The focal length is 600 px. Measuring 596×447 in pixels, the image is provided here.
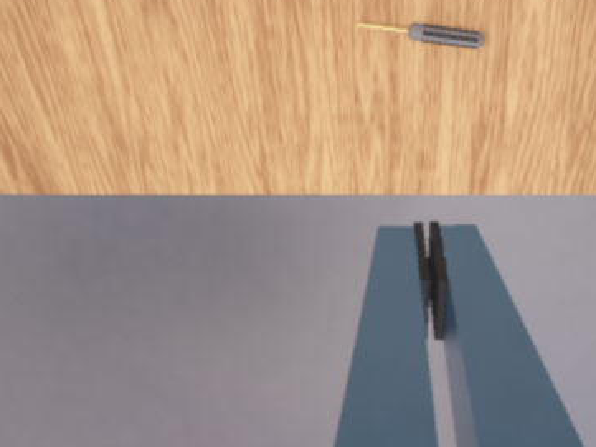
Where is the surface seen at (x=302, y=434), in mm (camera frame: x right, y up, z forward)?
(26, -651, 1993)

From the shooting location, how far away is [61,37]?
45.8 cm

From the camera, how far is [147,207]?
1.457 m

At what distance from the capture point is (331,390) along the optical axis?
72.03 inches

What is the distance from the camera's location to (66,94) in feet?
1.614

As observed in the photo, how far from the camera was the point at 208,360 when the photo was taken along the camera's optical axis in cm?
180.6

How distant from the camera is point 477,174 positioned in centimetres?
48.6

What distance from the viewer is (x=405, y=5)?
402 millimetres

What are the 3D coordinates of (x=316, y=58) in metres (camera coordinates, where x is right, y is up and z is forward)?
(0.014, 0.125, 0.439)

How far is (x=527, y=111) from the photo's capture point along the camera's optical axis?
44.2cm

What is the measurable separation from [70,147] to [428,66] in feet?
1.012

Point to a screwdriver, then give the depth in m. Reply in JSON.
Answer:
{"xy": [435, 35], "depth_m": 0.400}
